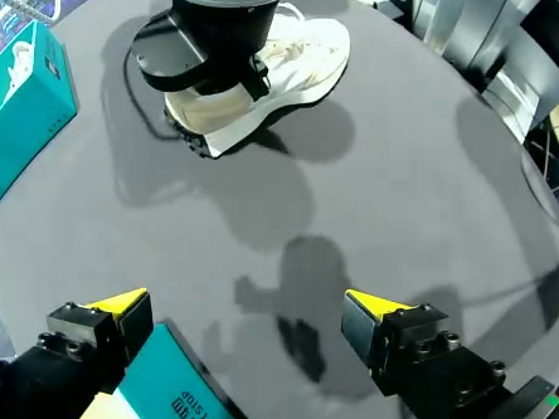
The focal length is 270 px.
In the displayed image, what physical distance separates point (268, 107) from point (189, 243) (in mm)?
192

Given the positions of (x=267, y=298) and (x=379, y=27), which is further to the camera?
(x=379, y=27)

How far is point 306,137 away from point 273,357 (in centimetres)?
27.1

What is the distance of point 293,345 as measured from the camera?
27.1 cm

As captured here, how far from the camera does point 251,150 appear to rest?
33.3cm

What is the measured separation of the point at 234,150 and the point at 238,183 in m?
0.046

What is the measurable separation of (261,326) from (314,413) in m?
0.132

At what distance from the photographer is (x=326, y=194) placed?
0.314 meters

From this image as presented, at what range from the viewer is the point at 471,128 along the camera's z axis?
0.330 m

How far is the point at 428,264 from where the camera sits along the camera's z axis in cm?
28.6

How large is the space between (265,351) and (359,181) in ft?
0.750

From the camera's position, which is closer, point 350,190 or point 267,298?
point 267,298

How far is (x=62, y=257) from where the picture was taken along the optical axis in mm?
302

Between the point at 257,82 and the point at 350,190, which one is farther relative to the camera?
the point at 350,190

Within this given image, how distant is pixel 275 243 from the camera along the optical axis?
301mm

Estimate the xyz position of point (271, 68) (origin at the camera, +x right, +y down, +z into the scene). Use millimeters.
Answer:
(-7, -157, 268)

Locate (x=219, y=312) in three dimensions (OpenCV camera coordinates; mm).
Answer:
(-66, 118, 282)

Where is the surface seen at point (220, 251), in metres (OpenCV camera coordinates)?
(-0.067, 0.048, 0.301)

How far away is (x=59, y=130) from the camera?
1.190 ft

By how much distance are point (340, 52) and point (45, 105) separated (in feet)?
1.612

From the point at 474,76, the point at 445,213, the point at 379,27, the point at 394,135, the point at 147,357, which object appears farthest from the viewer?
the point at 474,76

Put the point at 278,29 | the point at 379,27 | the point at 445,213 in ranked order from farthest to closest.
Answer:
the point at 379,27 → the point at 445,213 → the point at 278,29

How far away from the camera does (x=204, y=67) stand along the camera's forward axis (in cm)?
18.1
